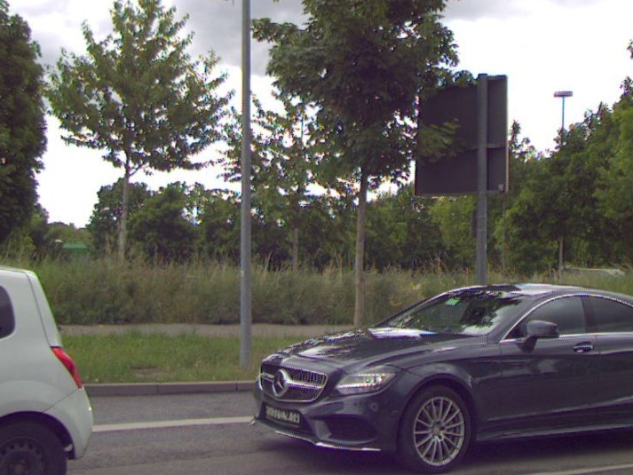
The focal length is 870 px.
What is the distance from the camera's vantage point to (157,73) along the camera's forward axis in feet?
57.7

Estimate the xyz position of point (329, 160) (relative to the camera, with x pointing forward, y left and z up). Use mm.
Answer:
(13542, -182, 1139)

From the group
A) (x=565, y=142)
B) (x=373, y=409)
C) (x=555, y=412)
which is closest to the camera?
(x=373, y=409)

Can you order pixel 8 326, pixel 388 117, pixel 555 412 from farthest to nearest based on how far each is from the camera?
pixel 388 117
pixel 555 412
pixel 8 326

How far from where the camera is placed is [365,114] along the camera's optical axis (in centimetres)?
1333

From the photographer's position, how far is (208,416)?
8305 millimetres

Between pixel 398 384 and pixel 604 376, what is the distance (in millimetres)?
2142

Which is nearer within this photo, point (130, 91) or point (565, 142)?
point (130, 91)

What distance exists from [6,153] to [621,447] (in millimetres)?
19076

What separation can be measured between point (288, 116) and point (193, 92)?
16.1 feet

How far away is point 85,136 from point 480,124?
920cm

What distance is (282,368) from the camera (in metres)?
6.86

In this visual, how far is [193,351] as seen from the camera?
469 inches

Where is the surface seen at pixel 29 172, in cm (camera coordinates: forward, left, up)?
(2362, 791, 170)

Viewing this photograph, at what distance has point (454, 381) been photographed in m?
6.86

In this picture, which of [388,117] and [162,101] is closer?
[388,117]

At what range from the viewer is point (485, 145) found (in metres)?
13.9

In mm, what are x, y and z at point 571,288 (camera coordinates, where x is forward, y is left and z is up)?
(24445, -6928, -1356)

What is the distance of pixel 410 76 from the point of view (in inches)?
508

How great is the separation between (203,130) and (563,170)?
56.0ft

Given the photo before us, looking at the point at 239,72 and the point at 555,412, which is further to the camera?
the point at 239,72

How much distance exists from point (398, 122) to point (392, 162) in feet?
5.53

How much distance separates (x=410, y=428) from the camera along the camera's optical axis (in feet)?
21.6
